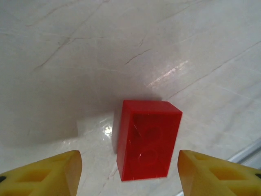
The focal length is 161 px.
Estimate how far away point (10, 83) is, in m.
0.088
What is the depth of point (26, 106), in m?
0.094
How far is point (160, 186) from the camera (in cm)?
14.2
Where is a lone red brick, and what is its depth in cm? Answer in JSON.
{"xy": [147, 139], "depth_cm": 9.6}
